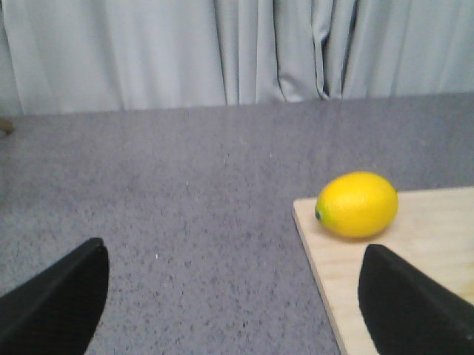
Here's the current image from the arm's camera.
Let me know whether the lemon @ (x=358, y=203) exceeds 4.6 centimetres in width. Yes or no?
Yes
